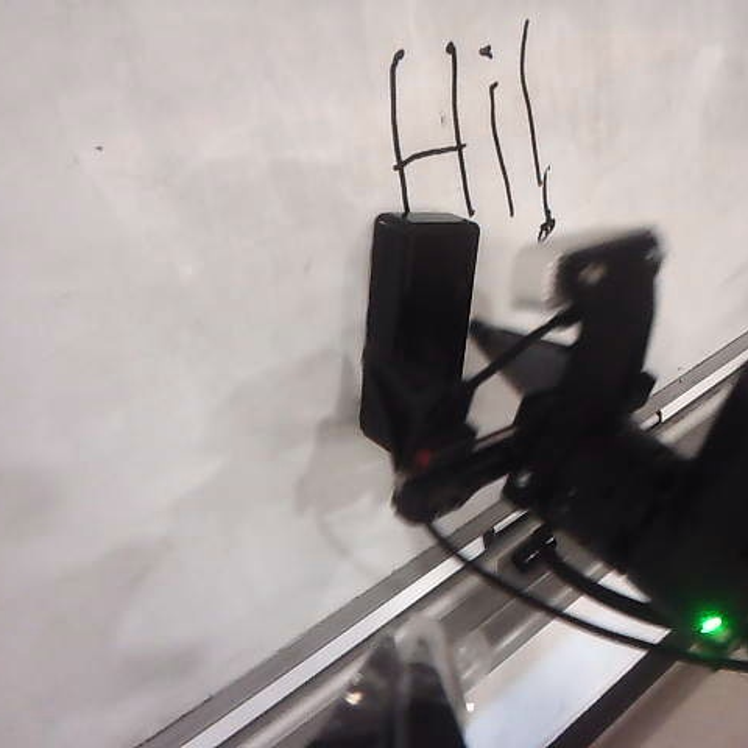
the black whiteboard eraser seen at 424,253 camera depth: 13 in
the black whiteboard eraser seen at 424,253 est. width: 2 in
